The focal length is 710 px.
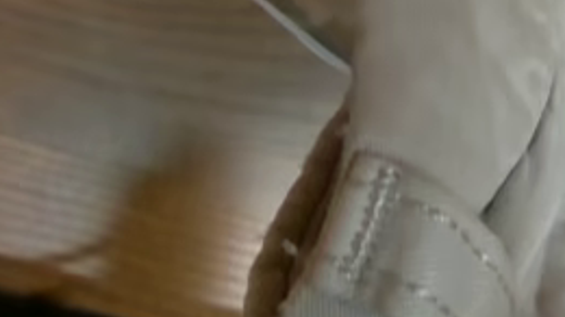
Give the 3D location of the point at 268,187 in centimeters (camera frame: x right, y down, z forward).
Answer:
(-0.5, 1.4, 36.6)

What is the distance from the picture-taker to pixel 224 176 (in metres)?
0.365

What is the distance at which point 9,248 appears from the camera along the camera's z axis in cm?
38.2

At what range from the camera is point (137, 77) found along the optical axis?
1.133 ft

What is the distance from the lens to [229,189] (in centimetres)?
36.7

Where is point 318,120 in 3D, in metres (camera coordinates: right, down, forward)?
(0.019, -0.019, 0.352)

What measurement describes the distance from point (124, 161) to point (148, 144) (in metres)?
0.014

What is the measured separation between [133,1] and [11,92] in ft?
0.229

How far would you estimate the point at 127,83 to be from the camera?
347mm

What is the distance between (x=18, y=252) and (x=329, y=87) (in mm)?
172

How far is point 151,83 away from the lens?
34.6 centimetres

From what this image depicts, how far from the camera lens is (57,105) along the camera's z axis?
35.2cm

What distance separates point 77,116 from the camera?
35.4 cm

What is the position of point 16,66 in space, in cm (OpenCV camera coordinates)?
(-11.5, -4.2, 34.5)

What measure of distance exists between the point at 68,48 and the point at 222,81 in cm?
6.8

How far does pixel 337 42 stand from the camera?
0.336 metres

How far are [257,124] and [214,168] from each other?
0.031m
